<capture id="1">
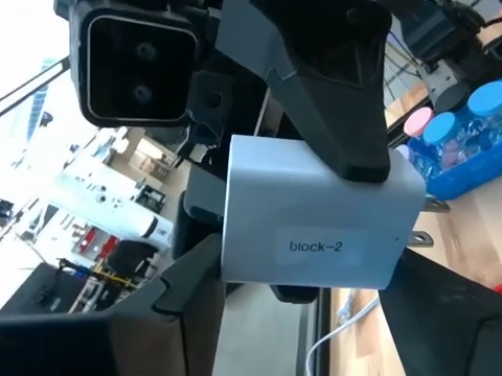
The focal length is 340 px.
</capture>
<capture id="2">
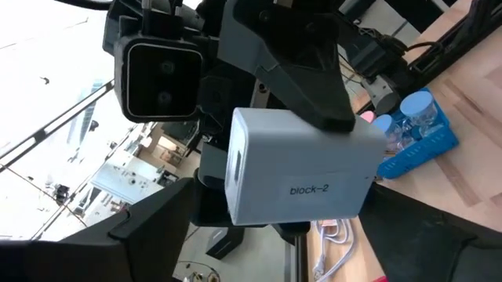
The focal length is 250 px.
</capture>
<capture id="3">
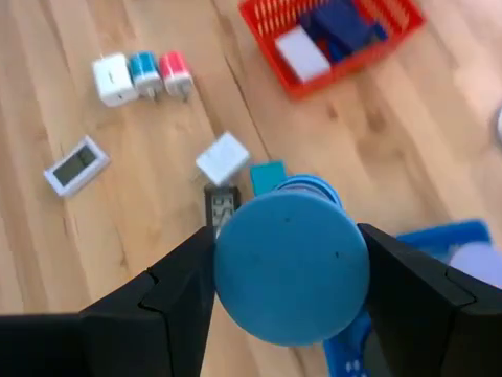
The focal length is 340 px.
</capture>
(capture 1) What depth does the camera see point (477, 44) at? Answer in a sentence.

From where the picture was taken, point (477, 44) is about 47.5 centimetres away.

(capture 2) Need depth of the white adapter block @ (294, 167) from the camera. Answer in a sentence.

The white adapter block @ (294, 167) appears at a camera distance of 8.7 centimetres.

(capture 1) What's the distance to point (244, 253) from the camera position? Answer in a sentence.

The estimated depth of point (244, 253) from the camera is 8.5 centimetres.

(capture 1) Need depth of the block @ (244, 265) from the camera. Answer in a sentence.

The depth of the block @ (244, 265) is 8.7 centimetres.

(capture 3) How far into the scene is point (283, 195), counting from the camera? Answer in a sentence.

Measured from the camera, point (283, 195) is 9.1 centimetres away.

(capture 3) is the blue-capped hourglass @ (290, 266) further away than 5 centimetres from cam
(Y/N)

Y

